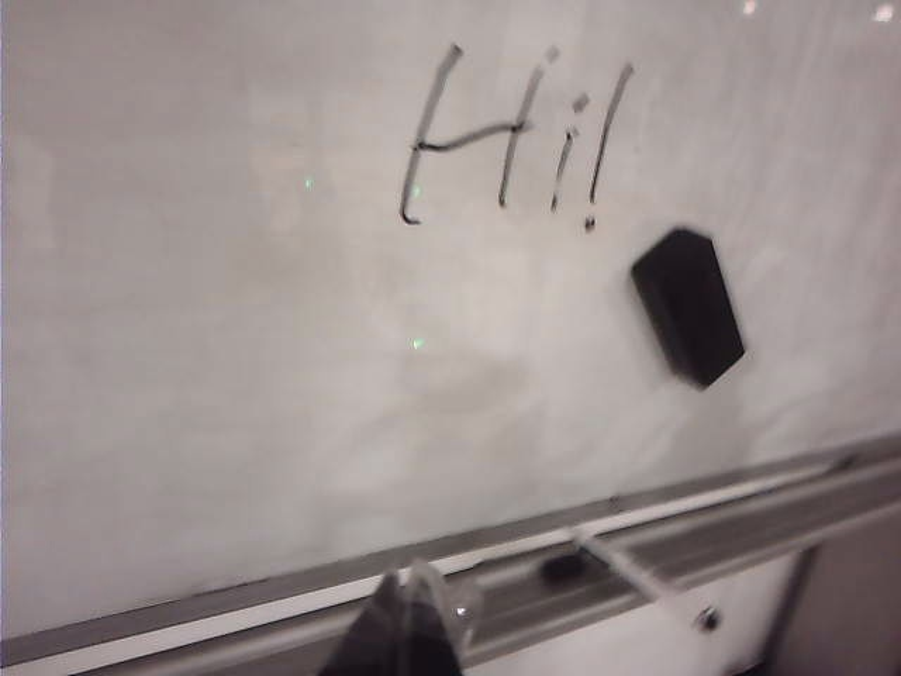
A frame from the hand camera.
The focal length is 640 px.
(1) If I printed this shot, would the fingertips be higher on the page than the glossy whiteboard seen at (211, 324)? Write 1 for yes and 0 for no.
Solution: 0.
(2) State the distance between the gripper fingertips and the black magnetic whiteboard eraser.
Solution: 0.392 meters.
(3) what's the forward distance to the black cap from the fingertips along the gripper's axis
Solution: 0.283 meters.
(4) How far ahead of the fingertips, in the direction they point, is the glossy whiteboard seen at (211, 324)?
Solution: 0.218 meters.
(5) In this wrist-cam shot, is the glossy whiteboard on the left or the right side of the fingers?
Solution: Left.
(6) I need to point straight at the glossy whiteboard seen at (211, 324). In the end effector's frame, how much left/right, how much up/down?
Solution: 0.118 meters left, then 0.069 meters down.
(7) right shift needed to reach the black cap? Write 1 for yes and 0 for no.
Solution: 1
